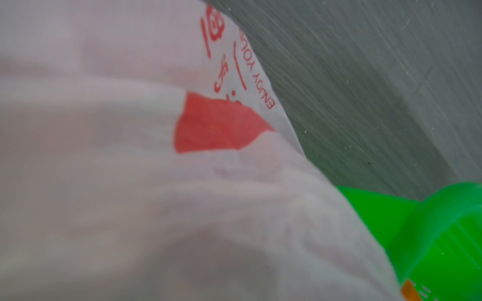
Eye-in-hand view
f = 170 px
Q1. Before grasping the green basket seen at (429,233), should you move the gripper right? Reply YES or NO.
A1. YES

